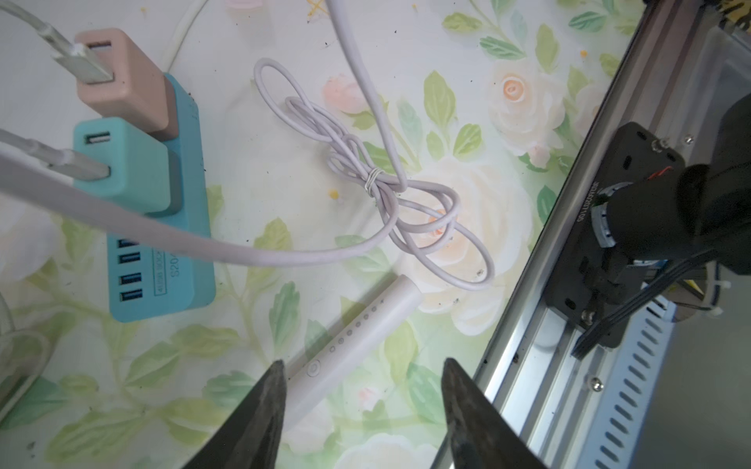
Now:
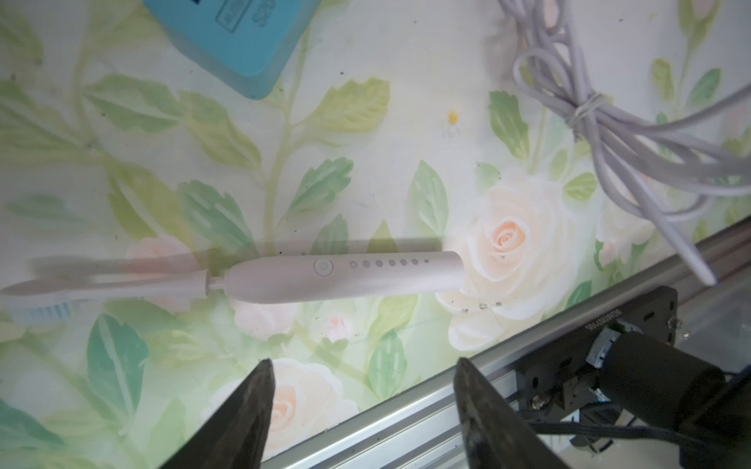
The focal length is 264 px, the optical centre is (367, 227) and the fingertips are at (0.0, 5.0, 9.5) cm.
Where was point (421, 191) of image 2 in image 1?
[351, 254]
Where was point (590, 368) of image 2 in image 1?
[609, 250]
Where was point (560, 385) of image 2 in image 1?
[593, 287]
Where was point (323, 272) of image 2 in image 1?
[315, 373]
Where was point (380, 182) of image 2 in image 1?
[319, 275]
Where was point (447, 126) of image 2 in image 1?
[334, 202]
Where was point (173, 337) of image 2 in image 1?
out of view
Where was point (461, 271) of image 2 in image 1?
[414, 285]
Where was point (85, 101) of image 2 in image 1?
[128, 388]
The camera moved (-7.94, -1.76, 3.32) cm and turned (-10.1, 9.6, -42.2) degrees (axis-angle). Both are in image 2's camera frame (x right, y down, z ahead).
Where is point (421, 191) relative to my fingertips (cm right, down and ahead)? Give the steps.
In image 1: (351, 254)
Lens distortion: small
Corrected for the turn = (351, 254) rotated by (10.1, -9.6, 42.2) degrees = (312, 177)
Shift in x = 312 - 421 = -109 px
Pixels from centre = 312 - 367 = -55 px
Depth = (focal length * move right - pixels from centre * move ahead) / shift = (264 * (-7.94) - (-55) * 3.32) / (-109) = (-2096.16 - (-182.6)) / (-109) = -1913.56 / (-109) = 17.6 cm
Right of the camera ~ 3.6 cm
Down from the camera ~ -2.2 cm
From the fingertips = (right, down, depth) - fingertips = (3.6, -2.2, 17.6) - (0.0, 5.0, 9.5) = (3.6, -7.2, 8.1) cm
If I closed now, would that point be between the fingertips? no
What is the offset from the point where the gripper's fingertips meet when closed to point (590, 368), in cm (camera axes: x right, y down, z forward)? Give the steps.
In image 1: (609, 250)
Lens distortion: small
Corrected for the turn = (609, 250) rotated by (10.1, -9.6, 42.2) degrees = (484, 326)
Shift in x = 484 - 590 = -106 px
Pixels from centre = 484 - 367 = 117 px
Depth = (focal length * move right - pixels from centre * move ahead) / shift = (264 * (-7.94) - 117 * 3.32) / (-106) = (-2096.16 - 388.44) / (-106) = -2484.6 / (-106) = 23.4 cm
Right of the camera ~ 19.9 cm
Down from the camera ~ 11.7 cm
From the fingertips = (right, down, depth) - fingertips = (19.9, 11.7, 23.4) - (0.0, 5.0, 9.5) = (19.9, 6.7, 13.9) cm
If I closed now, would that point be between the fingertips? no
